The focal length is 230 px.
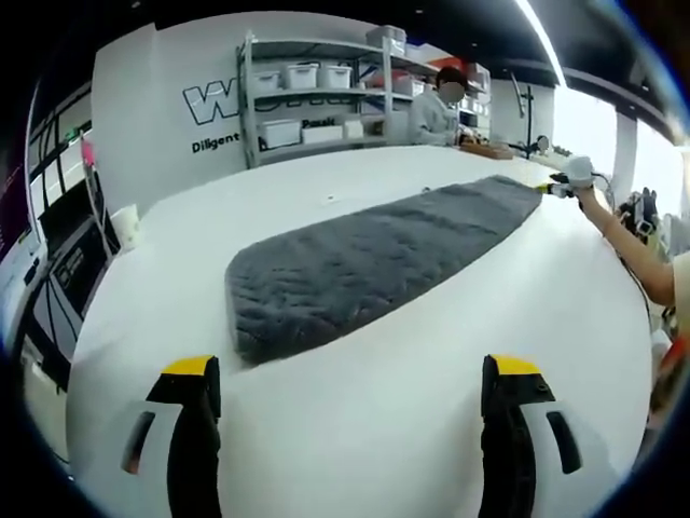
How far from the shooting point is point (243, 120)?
1.92m

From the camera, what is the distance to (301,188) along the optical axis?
494mm

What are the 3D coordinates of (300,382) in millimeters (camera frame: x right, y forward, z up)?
(-31, 129, -79)

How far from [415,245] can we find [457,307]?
9.2cm

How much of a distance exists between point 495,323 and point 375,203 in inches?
11.13

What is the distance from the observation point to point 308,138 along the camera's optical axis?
2.07 metres

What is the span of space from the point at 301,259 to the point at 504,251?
0.24 metres

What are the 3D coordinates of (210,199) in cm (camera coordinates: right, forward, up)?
(-37.0, 51.9, 16.0)

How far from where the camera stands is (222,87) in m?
1.61

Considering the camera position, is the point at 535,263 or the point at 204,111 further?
the point at 204,111

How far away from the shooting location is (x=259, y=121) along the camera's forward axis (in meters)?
2.05

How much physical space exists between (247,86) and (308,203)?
5.709 feet

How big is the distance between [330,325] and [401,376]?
0.06 meters

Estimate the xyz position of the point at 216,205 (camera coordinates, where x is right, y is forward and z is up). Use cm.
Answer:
(-31.0, 46.1, 12.4)

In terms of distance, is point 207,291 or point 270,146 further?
point 270,146

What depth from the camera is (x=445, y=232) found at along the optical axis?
10.62 inches

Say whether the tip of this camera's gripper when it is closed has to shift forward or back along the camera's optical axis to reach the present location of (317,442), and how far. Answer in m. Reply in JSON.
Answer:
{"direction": "back", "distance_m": 0.030}

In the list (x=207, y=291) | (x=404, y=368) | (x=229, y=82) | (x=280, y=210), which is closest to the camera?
(x=404, y=368)

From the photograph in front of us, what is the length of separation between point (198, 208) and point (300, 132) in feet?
6.47

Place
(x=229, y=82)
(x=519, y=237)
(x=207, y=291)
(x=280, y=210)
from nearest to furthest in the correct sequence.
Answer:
(x=207, y=291), (x=519, y=237), (x=280, y=210), (x=229, y=82)

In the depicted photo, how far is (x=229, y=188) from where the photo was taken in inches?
23.33

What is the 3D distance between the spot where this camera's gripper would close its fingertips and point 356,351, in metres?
0.03

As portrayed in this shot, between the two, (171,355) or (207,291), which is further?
(207,291)

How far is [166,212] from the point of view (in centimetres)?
49.2

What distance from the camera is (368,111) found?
2669mm

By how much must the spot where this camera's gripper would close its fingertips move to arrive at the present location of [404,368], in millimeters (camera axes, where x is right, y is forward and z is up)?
(39, 9, -21)

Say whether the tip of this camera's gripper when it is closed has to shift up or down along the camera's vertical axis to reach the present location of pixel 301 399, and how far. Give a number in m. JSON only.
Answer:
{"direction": "down", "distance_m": 0.035}
